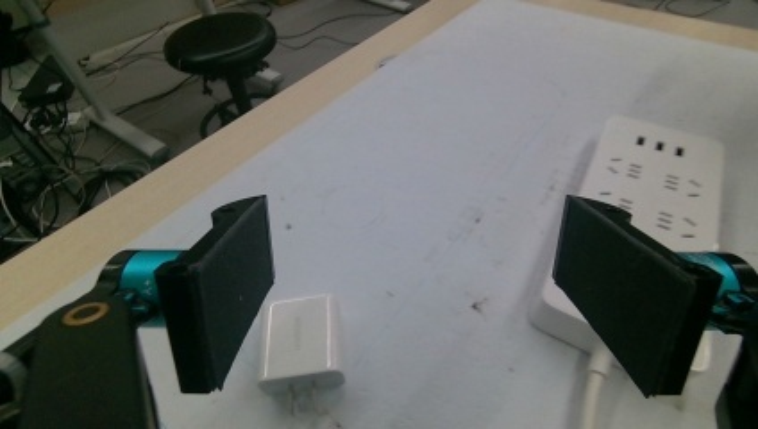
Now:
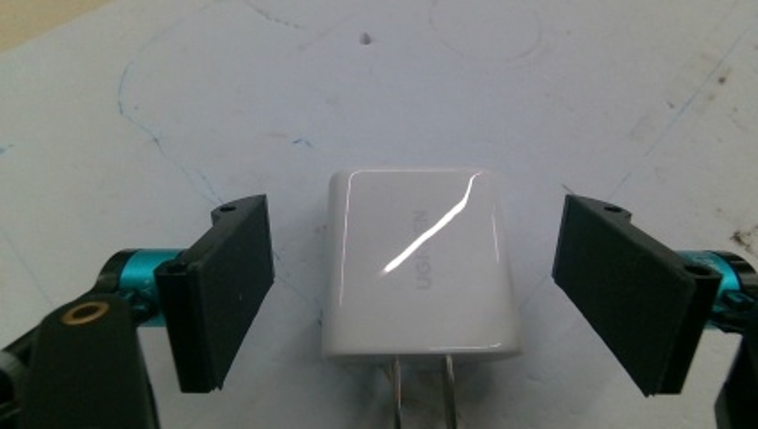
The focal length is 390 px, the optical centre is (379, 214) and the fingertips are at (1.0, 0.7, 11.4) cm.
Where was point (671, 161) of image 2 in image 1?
[445, 270]
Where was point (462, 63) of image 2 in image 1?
[338, 232]
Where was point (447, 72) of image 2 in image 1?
[330, 239]
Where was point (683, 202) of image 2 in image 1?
[449, 291]
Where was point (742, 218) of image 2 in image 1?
[478, 295]
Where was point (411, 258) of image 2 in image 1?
[293, 338]
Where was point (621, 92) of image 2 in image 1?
[422, 235]
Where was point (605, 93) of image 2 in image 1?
[413, 237]
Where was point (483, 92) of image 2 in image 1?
[348, 247]
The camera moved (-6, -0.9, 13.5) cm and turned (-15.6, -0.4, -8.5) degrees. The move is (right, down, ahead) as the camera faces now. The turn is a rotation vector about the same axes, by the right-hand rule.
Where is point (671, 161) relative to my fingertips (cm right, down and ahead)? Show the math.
Same point in image 1: (445, 270)
Lens distortion: small
With the camera's turn undone = (445, 270) rotated by (15.6, 0.4, 8.5) degrees = (446, 173)
Parallax in x = 446 - 671 = -225 px
Pixels from centre = 446 - 379 = 67 px
Depth = (focal length * move right - pixels from centre * move ahead) / parallax = (390 * (-6) - 67 * 13.5) / (-225) = (-2340 - 904.5) / (-225) = -3244.5 / (-225) = 14.4 cm
Right of the camera = (x - centre x) * depth / focal length = (671 - 379) * 14.4 / 390 = 10.8 cm
Down from the camera = (y - centre y) * depth / focal length = (161 - 214) * 14.4 / 390 = -2.0 cm
Offset = (right, down, depth) - fingertips = (10.8, -2.0, 14.4) - (1.0, 0.7, 11.4) = (9.8, -2.7, 3.0) cm
Between the fingers? no
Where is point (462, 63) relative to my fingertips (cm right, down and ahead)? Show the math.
Same point in image 1: (338, 232)
Lens distortion: small
With the camera's turn undone = (338, 232) rotated by (15.6, 0.4, 8.5) degrees = (345, 118)
Parallax in x = 345 - 462 = -117 px
Pixels from centre = 345 - 379 = -34 px
Depth = (focal length * move right - pixels from centre * move ahead) / parallax = (390 * (-6) - (-34) * 13.5) / (-117) = (-2340 - (-459)) / (-117) = -1881 / (-117) = 16.1 cm
Right of the camera = (x - centre x) * depth / focal length = (462 - 379) * 16.1 / 390 = 3.4 cm
Down from the camera = (y - centre y) * depth / focal length = (63 - 214) * 16.1 / 390 = -6.2 cm
Offset = (right, down, depth) - fingertips = (3.4, -6.2, 16.1) - (1.0, 0.7, 11.4) = (2.4, -6.9, 4.7) cm
Between the fingers? no
